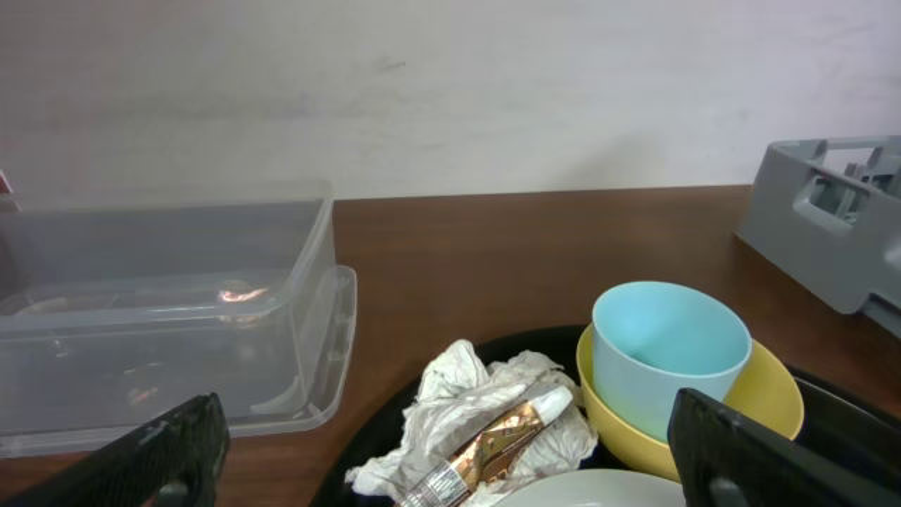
How far ahead of your fingertips is the white plate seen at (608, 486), counting only the way the gripper faces? A rough figure will do. Write numbers in words.
Nine centimetres
Move the end effector until it points at the black round tray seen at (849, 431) — how far in each direction, sideways and vertical? A rough figure will do. Write numbers in words.
Right by twenty-five centimetres / down by fifteen centimetres
left or right of the jaws: the white plate
Right
Teleop check: in the wrist view, should I jog up or down to line up with the white plate, and how far? A rough figure will do. Write numbers in words.
Down by fifteen centimetres
Project the fingertip-to-black round tray vector onto the approach axis: how long is it? A rough figure will do. Write numbers in words.
Fourteen centimetres
